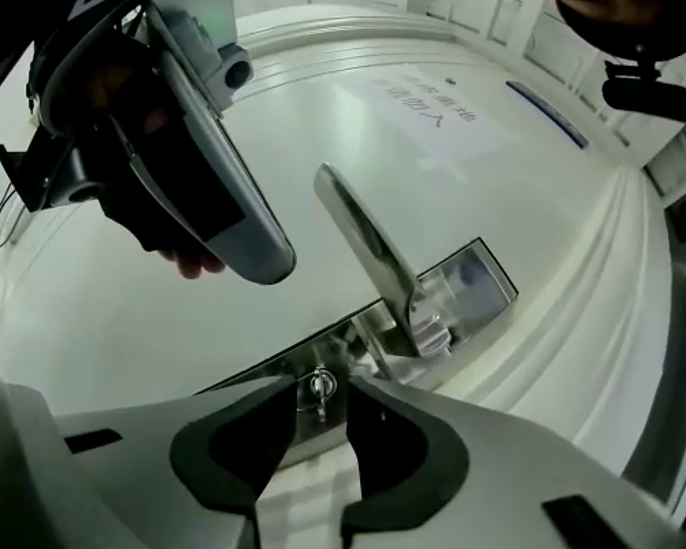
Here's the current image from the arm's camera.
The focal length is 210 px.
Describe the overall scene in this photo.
A wide-angle camera looks at a pale door with a shiny metal lever handle mounted on a metal plate, and a key appears to sit in the lock between the dark-tipped gripper jaws. A sheet with red Chinese characters is on the door. At the upper left, a hand is partly visible behind a grey and black device.
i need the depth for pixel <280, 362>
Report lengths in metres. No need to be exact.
About 0.15 meters.
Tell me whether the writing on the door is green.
No, the writing on the door is red.
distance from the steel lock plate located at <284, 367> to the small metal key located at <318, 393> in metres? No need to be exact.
My estimate is 0.03 meters.
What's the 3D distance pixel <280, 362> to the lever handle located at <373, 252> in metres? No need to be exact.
roughly 0.11 meters
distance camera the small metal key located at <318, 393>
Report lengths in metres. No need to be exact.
Approximately 0.14 meters.
